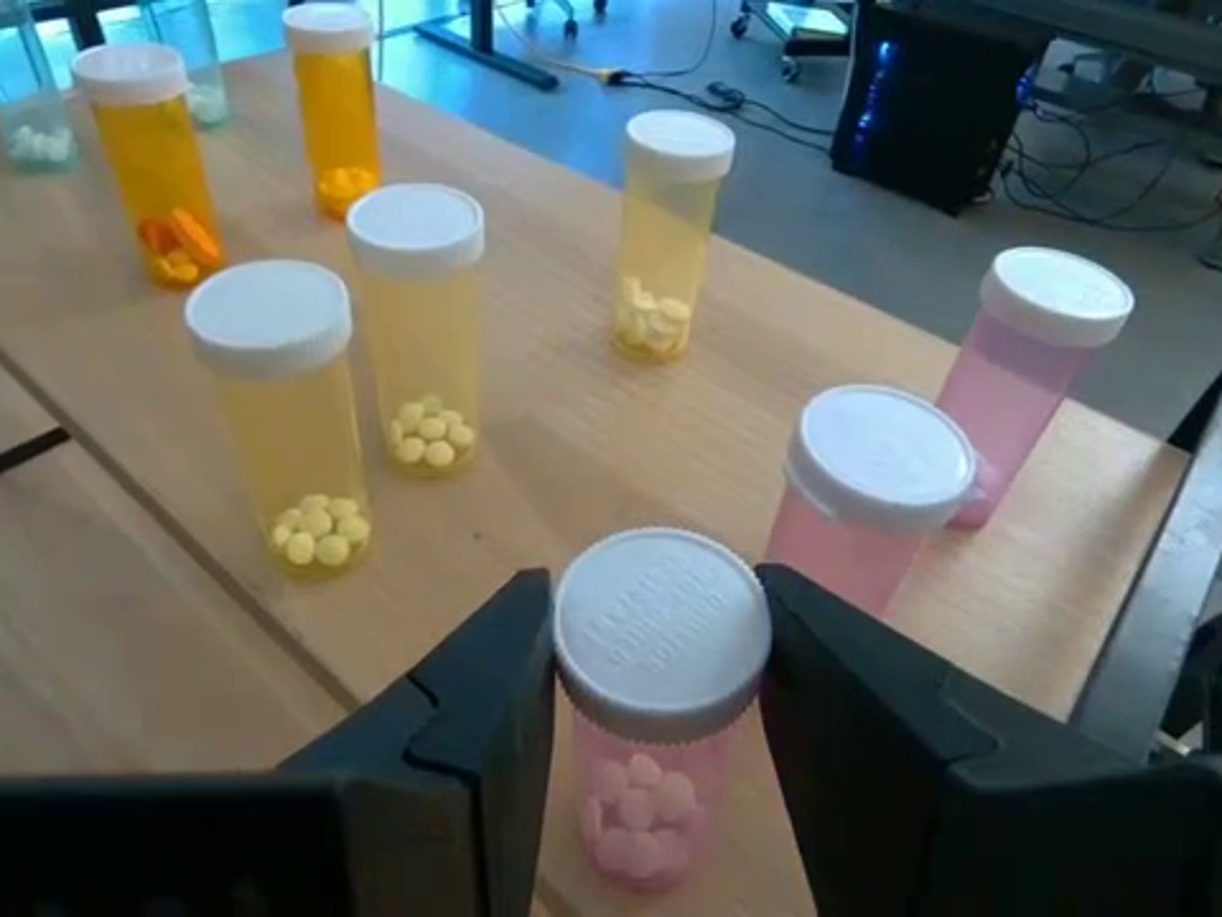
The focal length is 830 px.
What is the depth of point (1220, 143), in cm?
260.1
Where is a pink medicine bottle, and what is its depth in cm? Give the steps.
Location: (882, 457)
Edge pixels: (788, 450), (937, 527)
Size in the image = √((937 - 788)² + (527 - 450)²) = 168 px
Physical size ≈ 2.4 cm
Depth = focal length · physical size / size in the image = 830 · 2.4 / 168 = 11.9 cm
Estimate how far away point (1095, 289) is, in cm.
16.1
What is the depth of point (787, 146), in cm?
278.2
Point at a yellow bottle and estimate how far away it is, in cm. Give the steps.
Location: (128, 75)
Edge pixels: (114, 177), (198, 146)
Size in the image = √((198 - 114)² + (177 - 146)²) = 90 px
Physical size ≈ 2.4 cm
Depth = focal length · physical size / size in the image = 830 · 2.4 / 90 = 22.1 cm
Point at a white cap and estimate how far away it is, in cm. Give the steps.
Location: (660, 622)
Edge pixels: (661, 528), (661, 742)
Size in the image = 742 - 528 = 214 px
Physical size ≈ 2.6 cm
Depth = focal length · physical size / size in the image = 830 · 2.6 / 214 = 10.1 cm
